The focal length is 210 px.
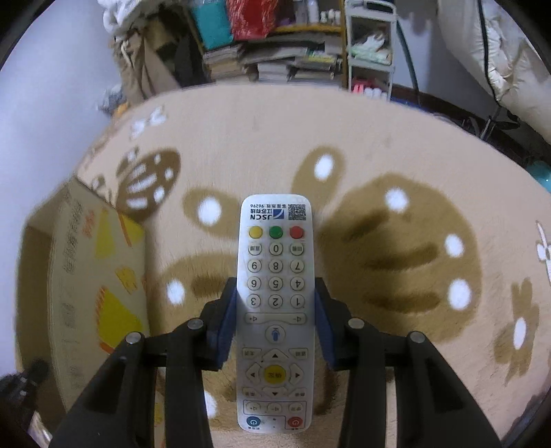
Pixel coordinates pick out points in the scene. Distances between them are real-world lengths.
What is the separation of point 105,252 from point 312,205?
0.596 ft

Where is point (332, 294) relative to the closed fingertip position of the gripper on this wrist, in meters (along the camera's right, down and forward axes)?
(0.043, 0.013, 0.021)

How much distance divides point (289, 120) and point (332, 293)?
8.06 inches

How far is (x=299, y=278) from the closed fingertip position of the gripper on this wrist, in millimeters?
28

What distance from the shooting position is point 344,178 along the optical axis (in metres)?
0.188

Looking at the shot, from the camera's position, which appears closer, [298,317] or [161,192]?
[298,317]

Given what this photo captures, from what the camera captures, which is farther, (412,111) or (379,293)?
(412,111)

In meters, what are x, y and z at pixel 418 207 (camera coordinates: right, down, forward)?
(0.132, -0.019, 0.161)

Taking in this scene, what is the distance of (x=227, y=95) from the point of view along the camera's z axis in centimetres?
30.3

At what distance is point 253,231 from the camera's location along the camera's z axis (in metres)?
0.114

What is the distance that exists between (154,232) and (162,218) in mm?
17

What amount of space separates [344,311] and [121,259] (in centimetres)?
17.8

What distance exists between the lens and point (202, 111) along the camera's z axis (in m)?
0.288

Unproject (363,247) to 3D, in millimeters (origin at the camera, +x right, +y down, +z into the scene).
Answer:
(72, 15, 159)

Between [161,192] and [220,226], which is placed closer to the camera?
[220,226]

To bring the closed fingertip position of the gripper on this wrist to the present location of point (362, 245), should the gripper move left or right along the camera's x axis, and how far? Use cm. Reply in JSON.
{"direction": "right", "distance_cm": 7.0}

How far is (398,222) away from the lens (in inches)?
6.31

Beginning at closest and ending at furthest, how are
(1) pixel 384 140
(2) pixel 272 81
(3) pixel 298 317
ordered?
(3) pixel 298 317 → (1) pixel 384 140 → (2) pixel 272 81

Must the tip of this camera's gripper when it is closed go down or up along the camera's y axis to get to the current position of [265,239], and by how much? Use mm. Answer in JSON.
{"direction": "up", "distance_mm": 31}

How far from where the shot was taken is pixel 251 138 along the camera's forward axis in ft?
0.767

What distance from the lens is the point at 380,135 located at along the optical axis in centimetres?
20.9

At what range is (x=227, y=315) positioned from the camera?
84mm

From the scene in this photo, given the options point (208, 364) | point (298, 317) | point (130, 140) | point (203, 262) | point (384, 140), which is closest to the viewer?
point (208, 364)

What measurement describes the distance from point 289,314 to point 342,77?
0.996 metres

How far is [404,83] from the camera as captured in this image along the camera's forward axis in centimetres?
78.2

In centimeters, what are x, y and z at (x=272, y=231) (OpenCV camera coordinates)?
(-0.1, 0.1, 11.4)

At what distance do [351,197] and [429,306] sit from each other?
117 millimetres
